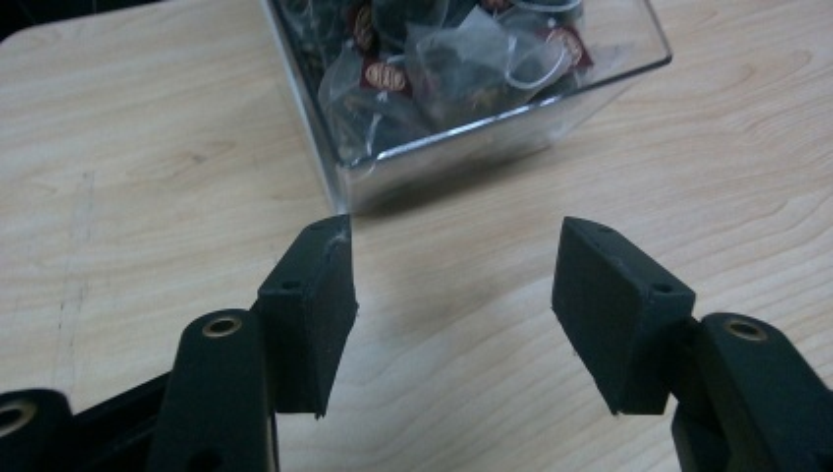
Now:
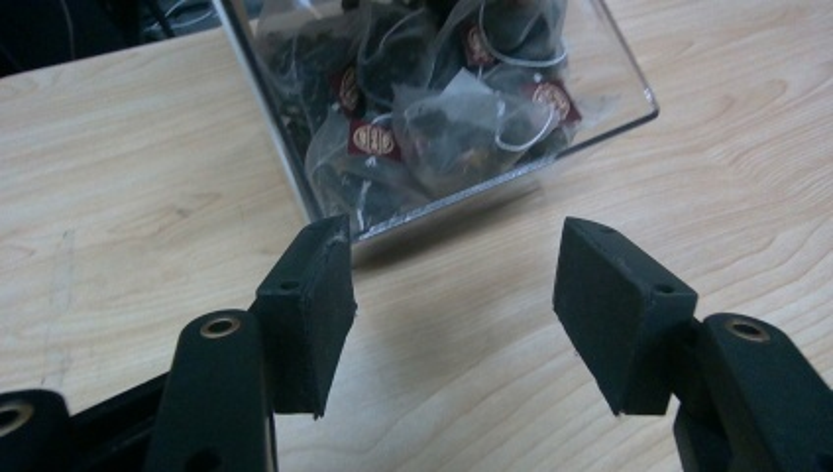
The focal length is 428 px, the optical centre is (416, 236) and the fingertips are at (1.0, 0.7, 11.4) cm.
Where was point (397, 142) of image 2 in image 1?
[409, 79]
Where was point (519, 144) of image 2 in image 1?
[529, 82]
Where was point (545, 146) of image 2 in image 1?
[555, 91]
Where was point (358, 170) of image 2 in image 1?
[369, 103]
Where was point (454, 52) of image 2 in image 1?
out of view
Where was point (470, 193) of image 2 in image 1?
[477, 126]
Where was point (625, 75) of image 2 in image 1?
[640, 22]
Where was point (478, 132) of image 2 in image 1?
[489, 70]
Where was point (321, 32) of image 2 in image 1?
out of view
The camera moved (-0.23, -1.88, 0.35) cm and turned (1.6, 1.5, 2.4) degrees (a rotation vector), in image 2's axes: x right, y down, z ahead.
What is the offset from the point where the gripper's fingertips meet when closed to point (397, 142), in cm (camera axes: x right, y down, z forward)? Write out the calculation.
Same point in image 1: (409, 79)
Lens distortion: small
Corrected for the turn = (409, 79) rotated by (-1.6, -1.5, -2.4) degrees = (392, 93)
Parallax in y = 93 - 142 = -49 px
Pixels from centre = 93 - 236 = -143 px
Depth = (focal length × move down - pixels from centre × move ahead) / parallax = (428 × (-1.88) - (-143) × 0.35) / (-49) = (-804.64 - (-50.05)) / (-49) = -754.59 / (-49) = 15.4 cm
Right of the camera = (x - centre x) × depth / focal length = (397 - 416) × 15.4 / 428 = -0.7 cm
Down from the camera = (y - centre y) × depth / focal length = (142 - 236) × 15.4 / 428 = -3.4 cm
Offset = (right, down, depth) - fingertips = (-0.7, -3.4, 15.4) - (1.0, 0.7, 11.4) = (-1.7, -4.1, 4.0) cm
Between the fingers? no
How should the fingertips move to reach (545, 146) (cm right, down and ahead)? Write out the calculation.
Same point in image 1: (555, 91)
Lens distortion: small
Corrected for the turn = (555, 91) rotated by (-1.6, -1.5, -2.4) degrees = (536, 100)
Parallax in y = 100 - 146 = -46 px
Pixels from centre = 100 - 236 = -136 px
Depth = (focal length × move down - pixels from centre × move ahead) / parallax = (428 × (-1.88) - (-136) × 0.35) / (-46) = (-804.64 - (-47.6)) / (-46) = -757.04 / (-46) = 16.5 cm
Right of the camera = (x - centre x) × depth / focal length = (545 - 416) × 16.5 / 428 = 5.0 cm
Down from the camera = (y - centre y) × depth / focal length = (146 - 236) × 16.5 / 428 = -3.5 cm
Offset = (right, down, depth) - fingertips = (5.0, -3.5, 16.5) - (1.0, 0.7, 11.4) = (4.0, -4.2, 5.1) cm
Between the fingers? no
